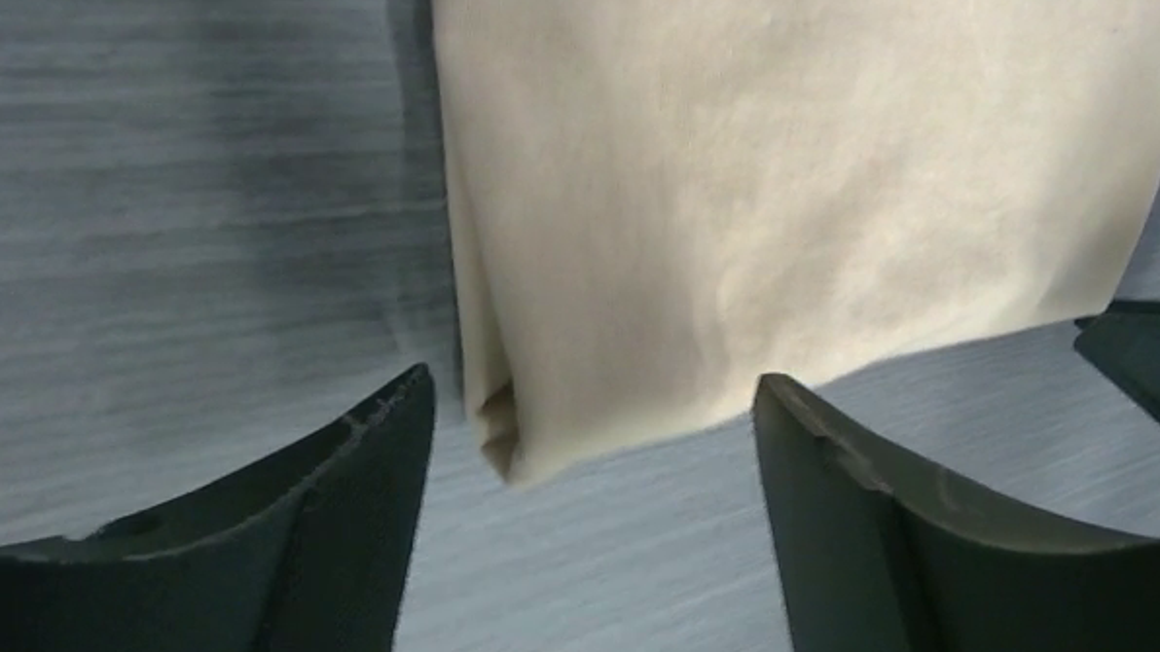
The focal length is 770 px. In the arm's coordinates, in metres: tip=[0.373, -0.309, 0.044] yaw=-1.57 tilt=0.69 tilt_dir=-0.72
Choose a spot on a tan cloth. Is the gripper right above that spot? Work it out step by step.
Tan cloth: at (812, 100)
Spot straight below the gripper: (581, 371)
Offset right in the image ≈ 0.067 m
Offset up in the image ≈ 0.049 m
Image right, in the arm's axes = (cos(yaw), sin(yaw)) = (cos(-1.57), sin(-1.57)) = (0.001, -1.000)
Image up, in the arm's axes = (-sin(yaw), cos(yaw)) = (1.000, 0.001)
Move = offset right · image right + offset up · image up = 0.067 · (0.001, -1.000) + 0.049 · (1.000, 0.001) = (0.049, -0.067) m
Goal = tip + move = (0.373, -0.309) + (0.049, -0.067) = (0.422, -0.376) m
Length of the move = √(0.049² + (-0.067)²) = 0.083 m
Lined up (within 0.02 m)? 0.083 ≥ 0.02, so no
